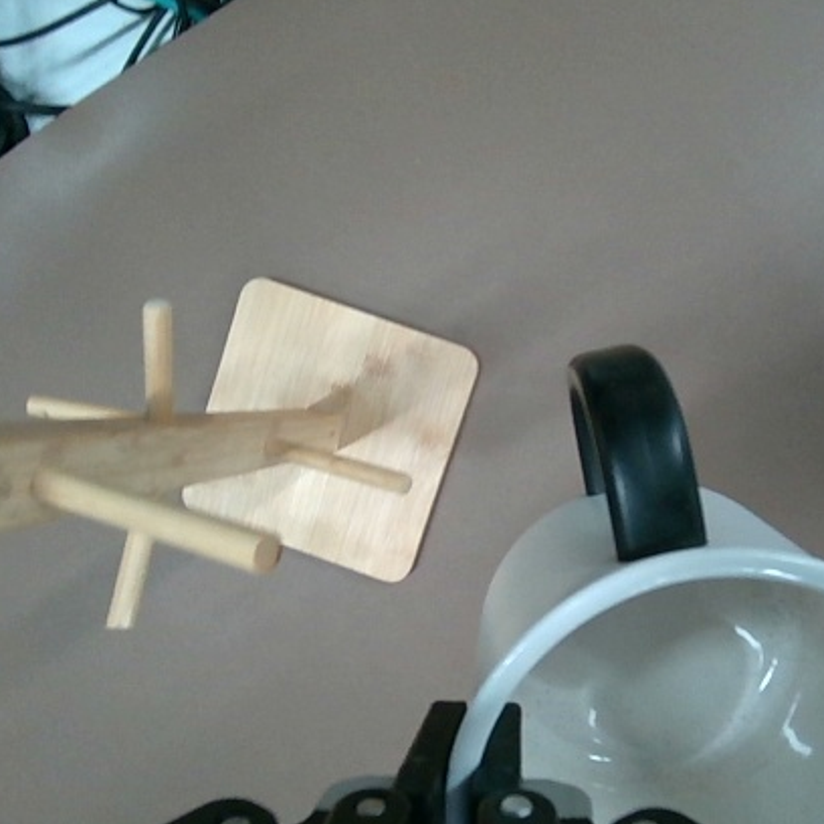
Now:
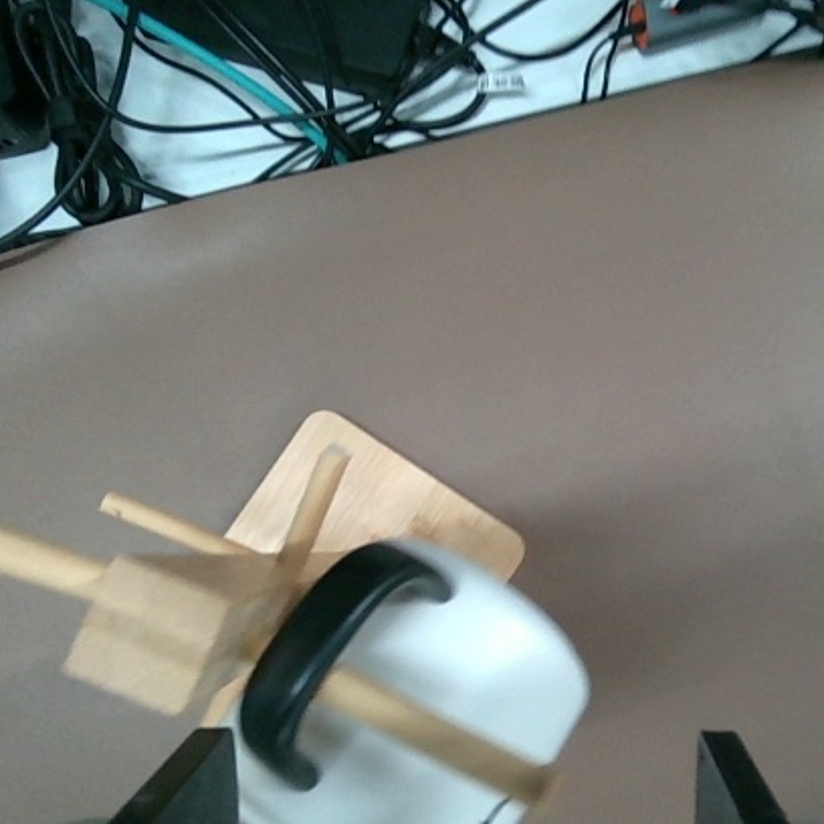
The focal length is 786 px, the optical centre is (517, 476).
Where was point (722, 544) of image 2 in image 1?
[674, 306]
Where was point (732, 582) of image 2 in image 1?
[693, 342]
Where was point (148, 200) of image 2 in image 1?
[35, 121]
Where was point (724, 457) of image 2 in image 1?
[658, 216]
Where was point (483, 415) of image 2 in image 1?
[406, 240]
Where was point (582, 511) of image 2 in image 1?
[526, 310]
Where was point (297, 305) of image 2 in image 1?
[202, 183]
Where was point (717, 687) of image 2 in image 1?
[700, 449]
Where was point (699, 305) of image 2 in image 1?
[598, 58]
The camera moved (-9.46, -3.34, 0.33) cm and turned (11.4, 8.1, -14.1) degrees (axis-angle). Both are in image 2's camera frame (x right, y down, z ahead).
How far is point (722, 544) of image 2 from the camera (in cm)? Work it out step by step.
In image 1: (674, 306)
Lens distortion: small
Without the rotation = (674, 306) rotated by (-11.4, -8.1, 14.1) degrees = (576, 494)
Shift in x = 576 - 722 = -146 px
Pixels from centre = 576 - 517 = 59 px
Depth = (focal length * move right - pixels from centre * move ahead) / shift = (786 * (-9.46) - 59 * 0.33) / (-146) = (-7435.56 - 19.47) / (-146) = -7455.03 / (-146) = 51.1 cm
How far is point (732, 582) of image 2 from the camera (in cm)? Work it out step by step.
In image 1: (693, 342)
Lens distortion: small
Without the rotation = (693, 342) rotated by (-11.4, -8.1, 14.1) degrees = (586, 531)
Shift in x = 586 - 732 = -146 px
Pixels from centre = 586 - 517 = 69 px
Depth = (focal length * move right - pixels from centre * move ahead) / shift = (786 * (-9.46) - 69 * 0.33) / (-146) = (-7435.56 - 22.77) / (-146) = -7458.33 / (-146) = 51.1 cm
